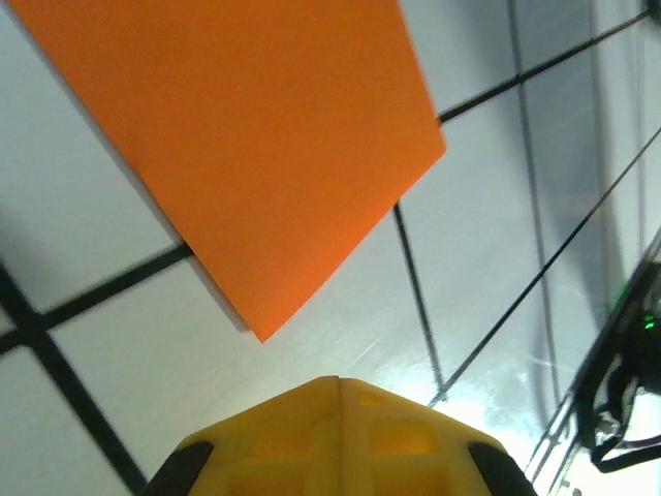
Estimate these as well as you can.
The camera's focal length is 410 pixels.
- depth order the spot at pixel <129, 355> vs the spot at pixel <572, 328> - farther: the spot at pixel <572, 328>
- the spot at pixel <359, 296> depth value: 0.128 metres
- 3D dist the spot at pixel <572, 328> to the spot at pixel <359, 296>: 0.200 metres
